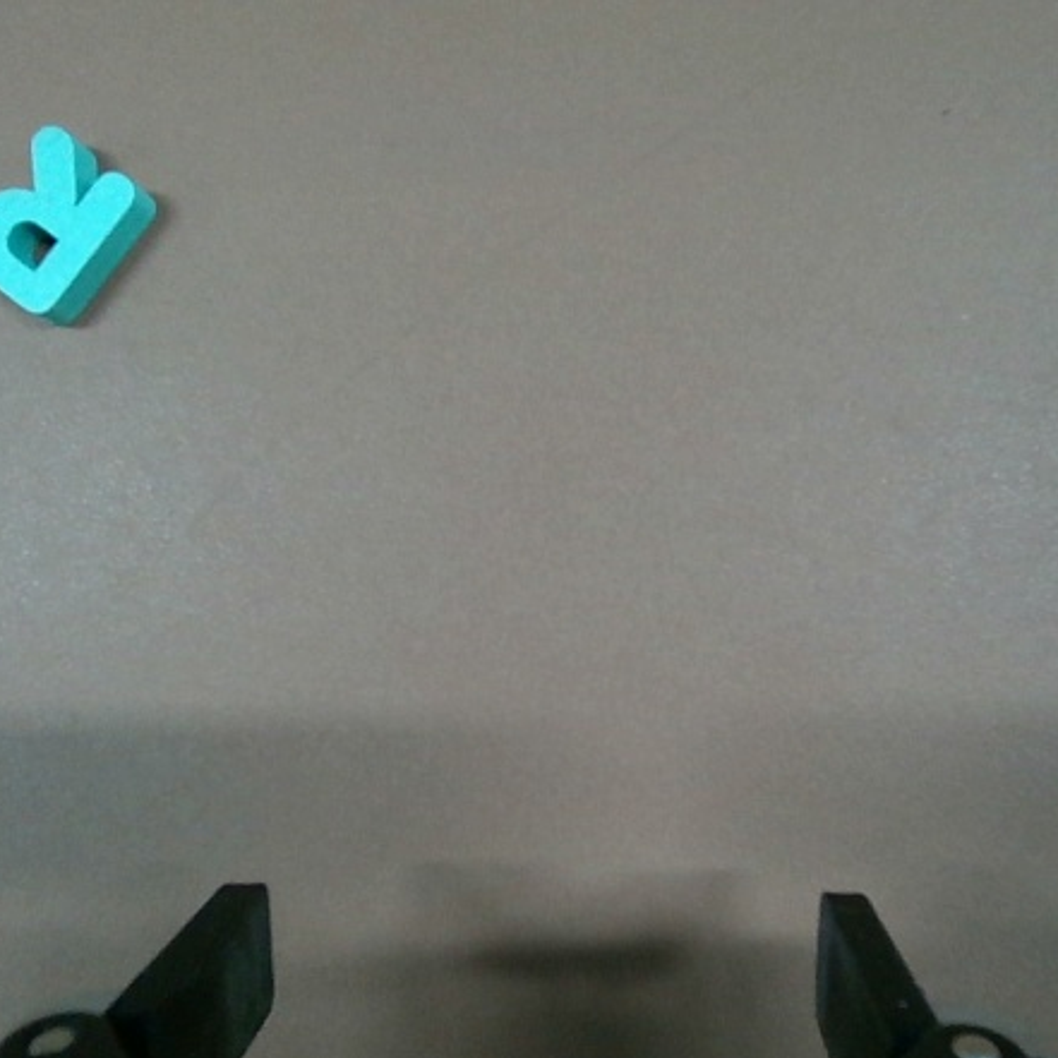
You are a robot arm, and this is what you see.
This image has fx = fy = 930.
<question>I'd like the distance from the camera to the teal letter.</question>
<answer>18.7 centimeters</answer>
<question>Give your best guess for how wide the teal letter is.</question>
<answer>2.6 centimeters</answer>
